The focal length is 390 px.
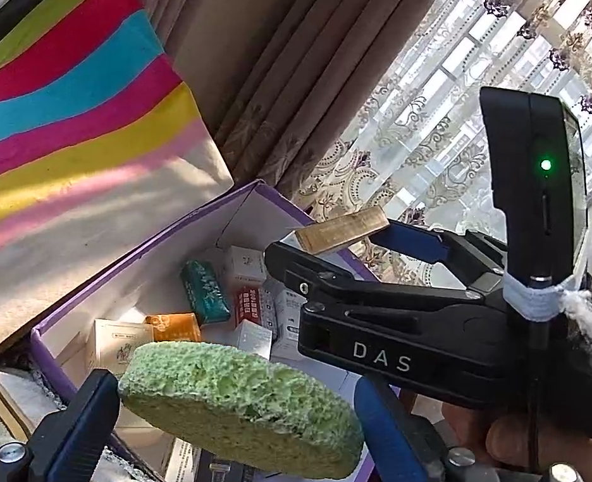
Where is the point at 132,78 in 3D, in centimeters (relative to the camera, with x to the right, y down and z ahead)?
(-17.4, -18.5, 37.9)

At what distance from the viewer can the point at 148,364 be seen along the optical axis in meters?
0.10

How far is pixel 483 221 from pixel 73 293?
103.1 centimetres

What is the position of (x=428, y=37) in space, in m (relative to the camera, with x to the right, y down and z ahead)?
(0.374, -0.548, 0.912)

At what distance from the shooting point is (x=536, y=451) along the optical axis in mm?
100

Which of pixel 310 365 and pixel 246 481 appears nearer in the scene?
pixel 246 481

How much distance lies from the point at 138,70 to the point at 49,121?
0.384 feet

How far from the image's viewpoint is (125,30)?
0.36 m

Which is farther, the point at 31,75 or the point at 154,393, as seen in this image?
the point at 31,75

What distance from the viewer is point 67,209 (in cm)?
26.4

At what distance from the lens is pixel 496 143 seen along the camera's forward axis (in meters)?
0.10

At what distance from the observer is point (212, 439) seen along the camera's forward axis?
0.355 ft

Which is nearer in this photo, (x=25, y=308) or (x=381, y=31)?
(x=25, y=308)

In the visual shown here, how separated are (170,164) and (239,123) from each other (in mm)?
723

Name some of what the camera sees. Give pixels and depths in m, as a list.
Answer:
- green sponge (243, 410): 0.087 m

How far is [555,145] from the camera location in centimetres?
9.1

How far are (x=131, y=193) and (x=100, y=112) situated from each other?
125 millimetres

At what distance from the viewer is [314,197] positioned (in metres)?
1.26
